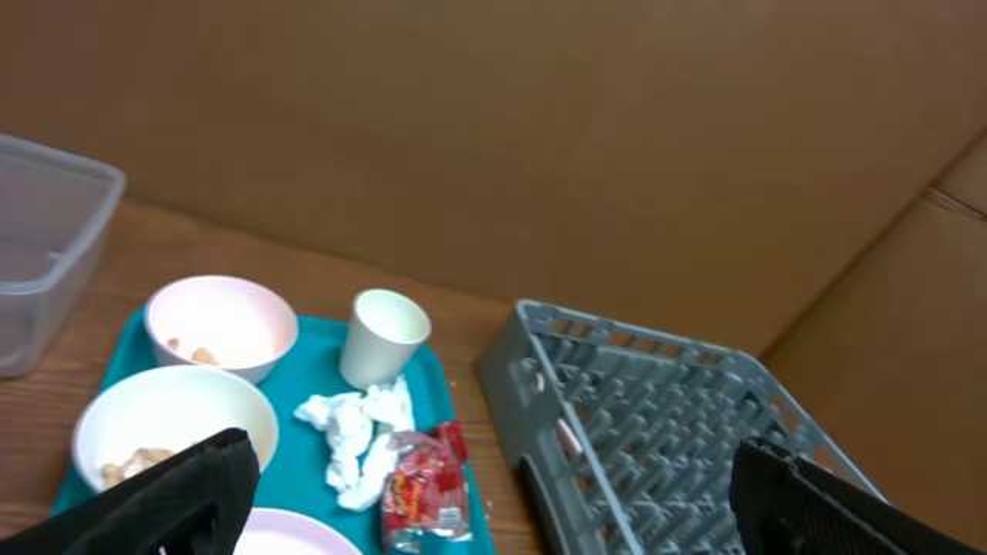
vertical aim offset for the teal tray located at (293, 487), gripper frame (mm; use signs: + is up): -248
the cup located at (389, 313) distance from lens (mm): 510
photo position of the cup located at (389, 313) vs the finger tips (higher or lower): higher
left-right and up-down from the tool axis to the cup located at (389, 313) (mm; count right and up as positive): [-108, -185]
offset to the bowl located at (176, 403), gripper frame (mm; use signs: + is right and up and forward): [-236, -173, 218]
